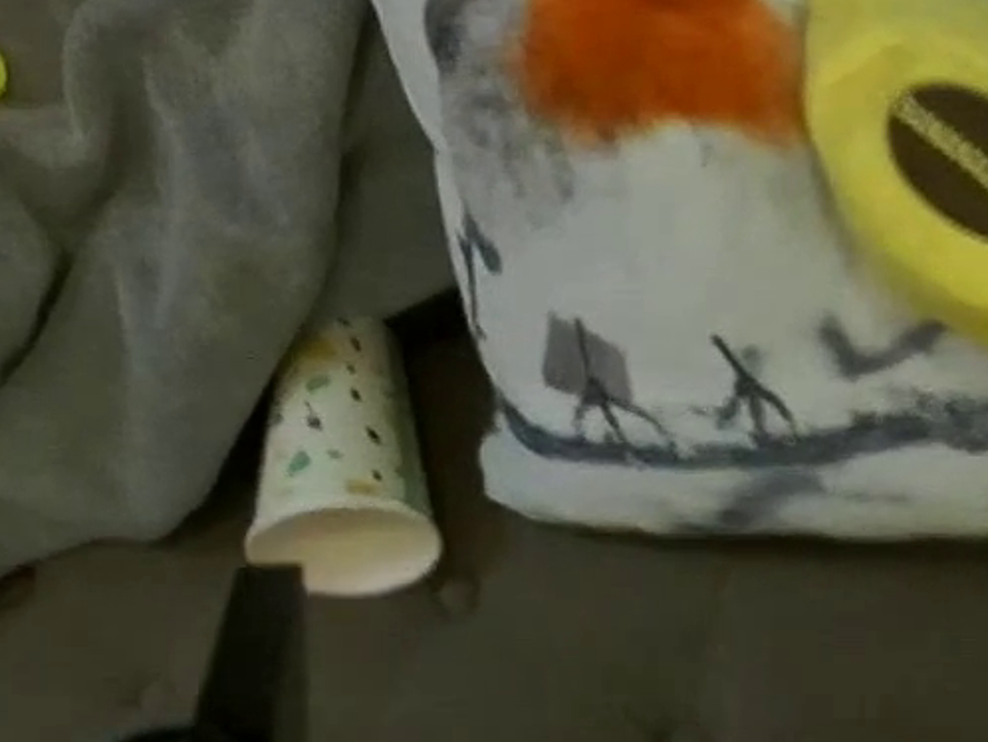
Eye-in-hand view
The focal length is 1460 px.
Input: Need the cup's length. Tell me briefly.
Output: Roughly 12.0 cm.
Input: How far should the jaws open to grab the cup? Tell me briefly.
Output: 7.0 cm or so.
